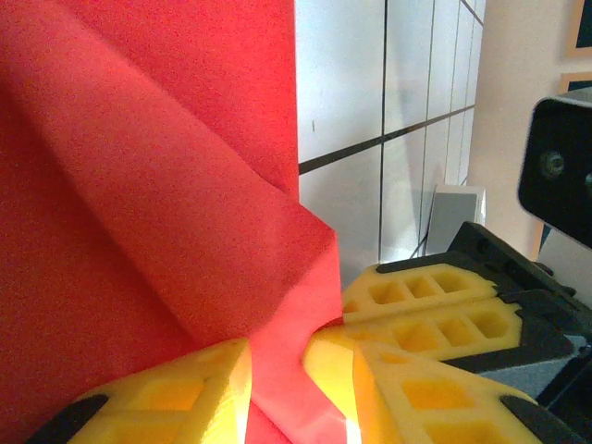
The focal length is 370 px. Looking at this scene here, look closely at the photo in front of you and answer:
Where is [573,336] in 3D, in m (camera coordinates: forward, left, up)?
(0.102, -0.079, -0.032)

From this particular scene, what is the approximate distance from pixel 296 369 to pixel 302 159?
0.223 ft

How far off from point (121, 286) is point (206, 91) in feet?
0.149

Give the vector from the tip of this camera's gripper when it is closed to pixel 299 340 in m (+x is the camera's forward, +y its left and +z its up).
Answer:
(0.014, 0.000, 0.000)

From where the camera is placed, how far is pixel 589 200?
0.109 meters

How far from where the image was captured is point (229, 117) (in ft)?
0.286

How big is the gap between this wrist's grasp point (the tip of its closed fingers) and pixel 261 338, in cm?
1.3

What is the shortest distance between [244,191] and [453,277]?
8.4 centimetres

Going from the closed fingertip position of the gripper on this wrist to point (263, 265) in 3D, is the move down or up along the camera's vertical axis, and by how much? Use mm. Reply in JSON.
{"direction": "up", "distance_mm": 24}

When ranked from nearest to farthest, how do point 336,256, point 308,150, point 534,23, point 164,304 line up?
point 164,304 < point 336,256 < point 308,150 < point 534,23

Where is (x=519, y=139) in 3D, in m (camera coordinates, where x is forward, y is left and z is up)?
(0.540, -0.335, 0.127)

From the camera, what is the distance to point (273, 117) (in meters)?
0.097

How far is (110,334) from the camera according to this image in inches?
2.79

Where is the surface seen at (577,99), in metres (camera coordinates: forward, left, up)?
(0.107, -0.084, 0.037)

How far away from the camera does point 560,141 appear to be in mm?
113

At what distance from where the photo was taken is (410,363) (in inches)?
2.99

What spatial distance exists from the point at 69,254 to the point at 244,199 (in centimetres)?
3.7

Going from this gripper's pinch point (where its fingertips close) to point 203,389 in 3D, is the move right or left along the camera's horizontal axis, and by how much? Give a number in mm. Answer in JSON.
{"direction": "left", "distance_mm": 18}

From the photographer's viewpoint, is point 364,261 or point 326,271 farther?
point 364,261

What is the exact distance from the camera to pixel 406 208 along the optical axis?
0.838ft

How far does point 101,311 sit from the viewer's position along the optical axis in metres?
0.069

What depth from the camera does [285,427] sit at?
12.1 centimetres

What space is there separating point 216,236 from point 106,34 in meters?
0.043

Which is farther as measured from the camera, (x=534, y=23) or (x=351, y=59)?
(x=534, y=23)

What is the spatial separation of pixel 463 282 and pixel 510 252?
0.108ft

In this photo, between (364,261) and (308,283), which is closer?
(308,283)

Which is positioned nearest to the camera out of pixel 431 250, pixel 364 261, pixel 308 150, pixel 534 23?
pixel 308 150
